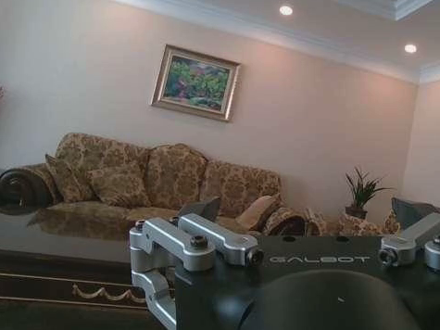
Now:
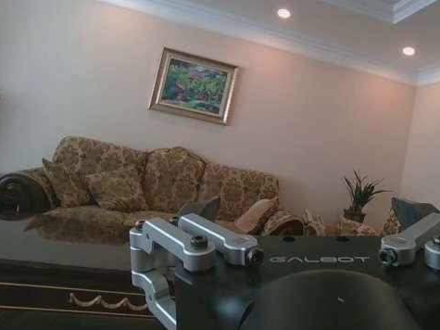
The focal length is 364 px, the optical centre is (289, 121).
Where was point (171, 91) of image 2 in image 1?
[173, 88]
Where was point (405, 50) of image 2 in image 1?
[407, 48]
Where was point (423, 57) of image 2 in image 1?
[425, 55]
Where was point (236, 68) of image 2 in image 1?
[238, 65]
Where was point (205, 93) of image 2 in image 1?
[207, 90]
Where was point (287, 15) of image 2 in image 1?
[289, 12]
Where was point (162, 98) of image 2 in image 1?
[164, 95]
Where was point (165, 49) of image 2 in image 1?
[167, 46]
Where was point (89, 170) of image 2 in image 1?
[91, 165]
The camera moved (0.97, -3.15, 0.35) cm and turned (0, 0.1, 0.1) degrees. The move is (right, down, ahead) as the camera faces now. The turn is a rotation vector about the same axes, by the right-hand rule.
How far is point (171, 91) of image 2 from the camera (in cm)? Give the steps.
Same point in image 1: (173, 88)
Lens distortion: small
With the camera's turn undone = (173, 88) rotated by (0, -0.1, -0.1) degrees = (172, 88)
Disparity in y = 88 - 91 = -3 px, too small to triangulate
Depth ≈ 376.0 cm
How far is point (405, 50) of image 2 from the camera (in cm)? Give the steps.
Same point in image 1: (407, 48)
Lens distortion: small
With the camera's turn undone = (407, 48) rotated by (0, -0.1, -0.1) degrees = (406, 48)
Disparity in y = 48 - 50 = -2 px, too small to triangulate
Depth ≈ 401.4 cm
